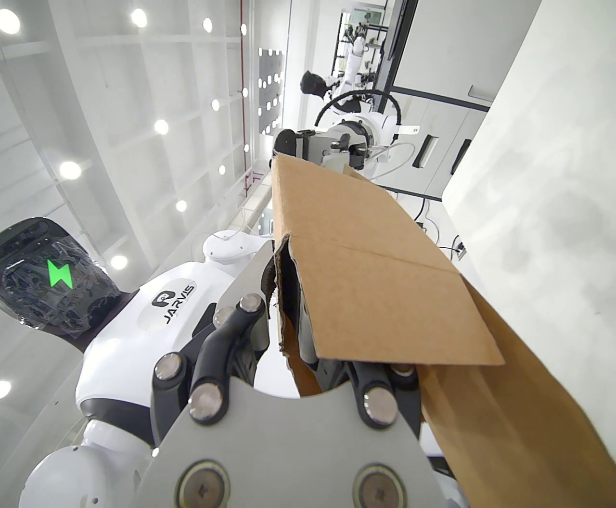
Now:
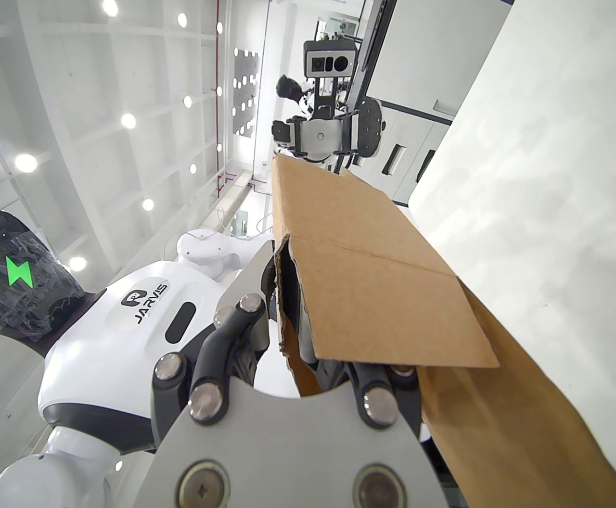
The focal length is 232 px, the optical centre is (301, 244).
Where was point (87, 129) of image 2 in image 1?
[125, 136]
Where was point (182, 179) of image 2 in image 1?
[212, 180]
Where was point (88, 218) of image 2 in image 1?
[128, 220]
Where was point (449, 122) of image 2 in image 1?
[486, 108]
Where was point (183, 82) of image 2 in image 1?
[211, 86]
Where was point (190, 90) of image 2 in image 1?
[218, 93]
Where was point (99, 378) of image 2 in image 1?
[131, 375]
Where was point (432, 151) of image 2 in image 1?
[468, 140]
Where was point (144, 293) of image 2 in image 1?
[173, 294]
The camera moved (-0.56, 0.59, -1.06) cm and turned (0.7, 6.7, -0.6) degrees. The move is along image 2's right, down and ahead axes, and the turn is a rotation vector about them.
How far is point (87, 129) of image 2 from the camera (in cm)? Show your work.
Same point in image 1: (125, 136)
Lens distortion: too large to triangulate
Depth ≈ 299.8 cm
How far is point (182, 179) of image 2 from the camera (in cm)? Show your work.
Same point in image 1: (212, 180)
Lens distortion: small
Corrected for the turn = (212, 180) rotated by (-0.7, -6.7, 0.6) degrees = (180, 179)
Parallax in x = 180 − 182 = -2 px, too small to triangulate
Depth ≈ 498.4 cm
